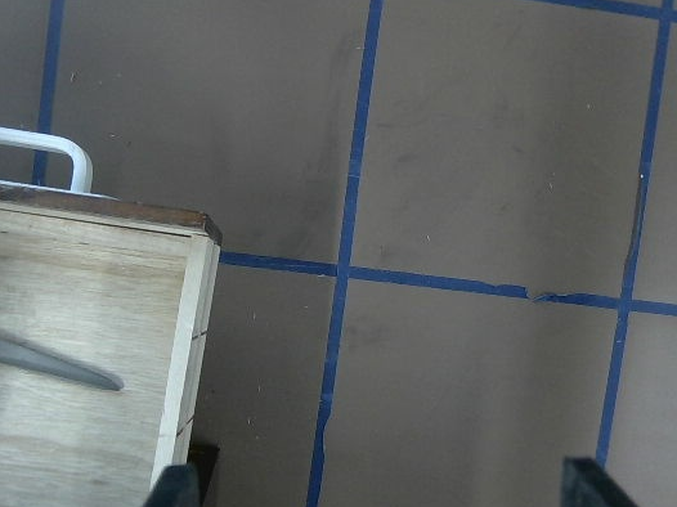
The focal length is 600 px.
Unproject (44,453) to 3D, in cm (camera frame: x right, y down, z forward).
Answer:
(-17.5, 11.9, 35.1)

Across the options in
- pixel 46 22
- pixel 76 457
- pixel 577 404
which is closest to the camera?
pixel 76 457

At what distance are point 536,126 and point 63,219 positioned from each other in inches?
14.13

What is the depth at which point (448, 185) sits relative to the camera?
1.585 ft

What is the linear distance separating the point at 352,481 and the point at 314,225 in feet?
0.70

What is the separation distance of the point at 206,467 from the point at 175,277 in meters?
0.17

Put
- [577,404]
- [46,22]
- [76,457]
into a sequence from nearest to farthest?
[76,457] → [46,22] → [577,404]

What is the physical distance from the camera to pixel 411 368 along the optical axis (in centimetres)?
49.0

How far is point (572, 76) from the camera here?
0.48m

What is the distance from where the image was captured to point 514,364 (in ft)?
1.63

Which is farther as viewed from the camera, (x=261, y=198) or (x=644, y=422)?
(x=644, y=422)

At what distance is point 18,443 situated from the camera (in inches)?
13.79

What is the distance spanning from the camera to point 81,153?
13.13 inches

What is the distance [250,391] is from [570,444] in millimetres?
272

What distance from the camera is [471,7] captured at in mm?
475

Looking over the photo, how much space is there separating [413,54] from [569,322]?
0.25 metres

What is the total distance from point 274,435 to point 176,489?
0.37 meters

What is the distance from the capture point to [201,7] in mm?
460

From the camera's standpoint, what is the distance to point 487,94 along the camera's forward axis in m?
0.48

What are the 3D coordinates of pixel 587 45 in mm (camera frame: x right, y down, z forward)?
(200, -167, 484)

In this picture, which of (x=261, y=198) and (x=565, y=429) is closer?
(x=261, y=198)

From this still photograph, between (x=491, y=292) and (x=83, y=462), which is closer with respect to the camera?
(x=83, y=462)

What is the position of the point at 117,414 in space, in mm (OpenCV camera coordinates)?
(-133, 97, 357)
